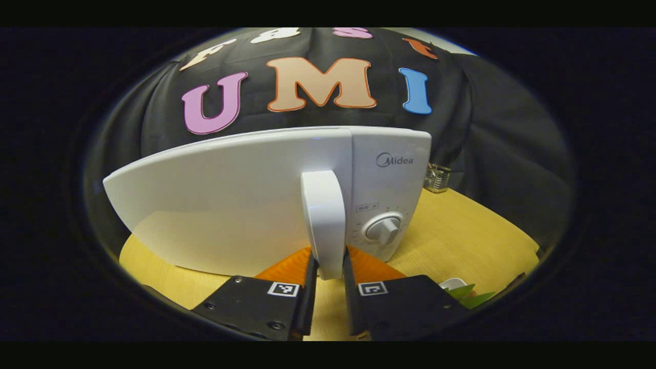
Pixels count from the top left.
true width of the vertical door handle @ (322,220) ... 0.023 metres
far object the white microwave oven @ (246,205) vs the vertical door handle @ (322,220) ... the white microwave oven
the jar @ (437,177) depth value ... 0.447 metres
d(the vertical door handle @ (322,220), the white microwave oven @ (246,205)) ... 0.065 metres
